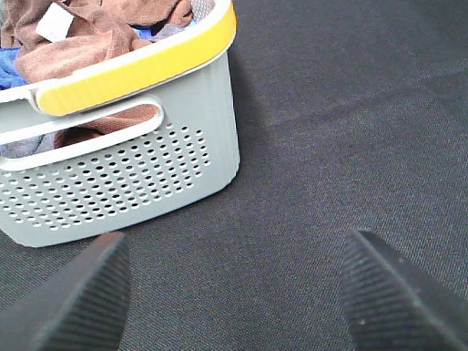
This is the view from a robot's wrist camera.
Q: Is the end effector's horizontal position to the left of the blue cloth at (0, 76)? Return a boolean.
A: false
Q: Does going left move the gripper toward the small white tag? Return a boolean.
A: true
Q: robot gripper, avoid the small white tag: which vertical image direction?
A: down
